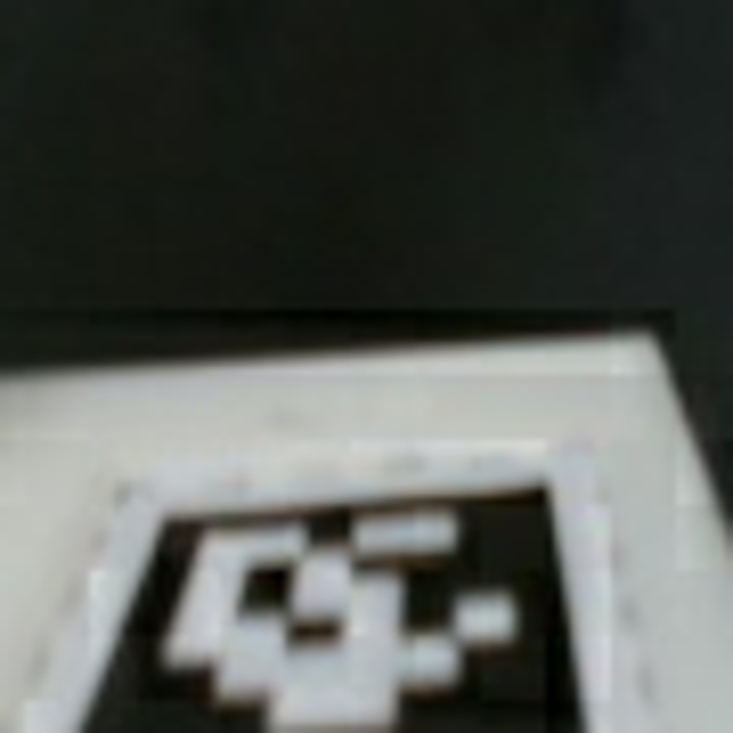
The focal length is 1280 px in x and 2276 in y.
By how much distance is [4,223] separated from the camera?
133 mm

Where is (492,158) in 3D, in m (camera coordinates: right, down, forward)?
(0.013, -0.012, 0.129)

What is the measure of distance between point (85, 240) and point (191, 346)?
12 mm

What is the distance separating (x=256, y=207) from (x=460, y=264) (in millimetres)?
21

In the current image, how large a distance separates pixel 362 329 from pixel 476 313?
0.46 inches

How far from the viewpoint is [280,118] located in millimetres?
130

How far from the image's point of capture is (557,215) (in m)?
0.13

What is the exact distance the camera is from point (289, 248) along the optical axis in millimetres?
132

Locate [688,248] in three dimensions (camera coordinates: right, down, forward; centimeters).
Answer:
(3.3, -0.7, 12.9)

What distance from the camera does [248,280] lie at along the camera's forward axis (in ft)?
0.43

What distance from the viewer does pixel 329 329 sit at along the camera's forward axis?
0.435 feet

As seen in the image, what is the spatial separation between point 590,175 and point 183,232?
41 millimetres

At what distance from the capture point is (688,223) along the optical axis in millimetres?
129

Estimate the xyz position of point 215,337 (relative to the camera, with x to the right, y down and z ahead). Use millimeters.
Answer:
(-15, -2, 134)

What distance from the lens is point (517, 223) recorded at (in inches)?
5.12

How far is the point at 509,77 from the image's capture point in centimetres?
12.8
